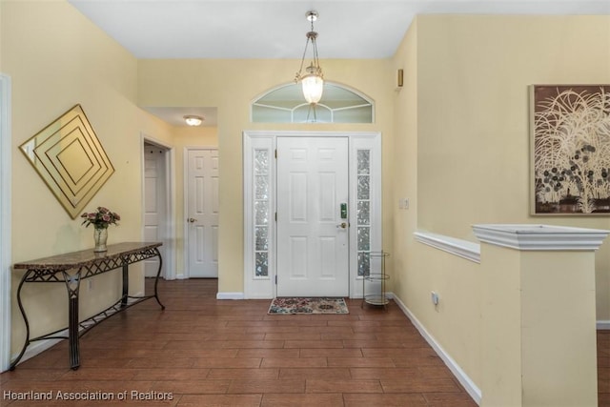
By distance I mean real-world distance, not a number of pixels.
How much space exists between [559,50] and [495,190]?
4.86 ft

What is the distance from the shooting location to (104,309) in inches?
128

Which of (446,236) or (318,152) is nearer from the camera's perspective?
(446,236)

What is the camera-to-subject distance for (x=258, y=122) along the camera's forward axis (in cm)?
382

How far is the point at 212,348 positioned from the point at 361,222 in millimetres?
2169

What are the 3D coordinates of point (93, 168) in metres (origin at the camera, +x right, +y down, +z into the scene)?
(-2.06, -0.34, 3.04)

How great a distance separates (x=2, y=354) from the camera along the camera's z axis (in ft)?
7.12

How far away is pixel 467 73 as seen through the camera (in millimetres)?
2930

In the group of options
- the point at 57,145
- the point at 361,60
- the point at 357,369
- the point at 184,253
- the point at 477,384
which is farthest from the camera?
the point at 184,253

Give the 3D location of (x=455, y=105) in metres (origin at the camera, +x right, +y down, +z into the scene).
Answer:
(1.41, -0.92, 2.93)

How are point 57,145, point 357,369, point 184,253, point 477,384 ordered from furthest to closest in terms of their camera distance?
point 184,253 → point 57,145 → point 357,369 → point 477,384

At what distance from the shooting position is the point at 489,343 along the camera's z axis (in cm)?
156

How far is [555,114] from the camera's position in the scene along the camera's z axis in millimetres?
2943

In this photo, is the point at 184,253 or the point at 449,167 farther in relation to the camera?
the point at 184,253

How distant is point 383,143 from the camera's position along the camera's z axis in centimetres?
380

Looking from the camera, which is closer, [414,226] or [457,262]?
[457,262]

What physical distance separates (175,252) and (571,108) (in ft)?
17.0

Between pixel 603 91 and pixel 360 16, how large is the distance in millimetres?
2413

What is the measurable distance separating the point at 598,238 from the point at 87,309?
3.81m

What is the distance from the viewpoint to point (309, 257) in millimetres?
3830

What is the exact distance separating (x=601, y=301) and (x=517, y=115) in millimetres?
1939

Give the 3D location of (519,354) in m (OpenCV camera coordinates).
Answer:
(0.92, 0.64, 1.33)

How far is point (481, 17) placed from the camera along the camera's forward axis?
293 cm
